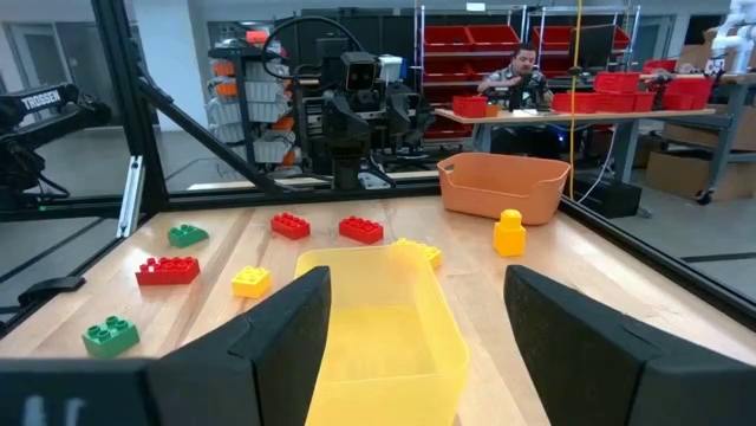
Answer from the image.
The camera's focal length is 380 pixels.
The distance between the lens and the red block at [167, 271] is 0.450 metres.
In this image, the depth of the yellow bin is roughly 0.357 metres.
The estimated depth of the green block at [109, 337] from the camera is 0.336 metres.
The 3D distance between the yellow block at [251, 283] and the red block at [167, 271] comes to 0.115 metres.
